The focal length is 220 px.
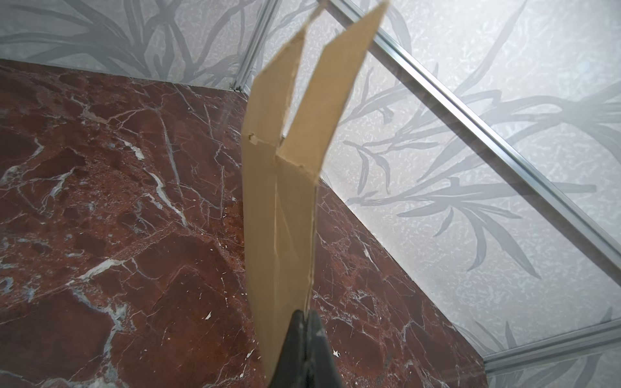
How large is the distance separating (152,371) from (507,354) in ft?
2.86

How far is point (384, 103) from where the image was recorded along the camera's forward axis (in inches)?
25.03

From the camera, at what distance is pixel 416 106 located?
23.60 inches

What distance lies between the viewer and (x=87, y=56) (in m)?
0.49

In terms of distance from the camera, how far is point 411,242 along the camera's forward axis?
693 mm

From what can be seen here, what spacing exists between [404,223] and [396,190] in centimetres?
10.3

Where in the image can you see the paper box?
(279, 218)

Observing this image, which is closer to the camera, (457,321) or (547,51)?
(547,51)

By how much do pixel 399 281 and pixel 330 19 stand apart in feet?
2.44

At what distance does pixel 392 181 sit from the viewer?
2.230ft

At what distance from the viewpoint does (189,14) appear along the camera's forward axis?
0.58 meters

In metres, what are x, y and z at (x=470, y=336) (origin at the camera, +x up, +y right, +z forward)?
(-0.397, 0.507, 0.658)

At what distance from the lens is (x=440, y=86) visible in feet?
1.75

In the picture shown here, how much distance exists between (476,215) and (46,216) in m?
0.85

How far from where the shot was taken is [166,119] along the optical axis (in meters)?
0.49

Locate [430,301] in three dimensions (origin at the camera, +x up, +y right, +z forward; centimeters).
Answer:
(-29.9, 39.0, 66.2)

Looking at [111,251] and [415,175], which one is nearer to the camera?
[111,251]

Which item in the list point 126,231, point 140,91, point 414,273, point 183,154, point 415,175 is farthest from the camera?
point 414,273
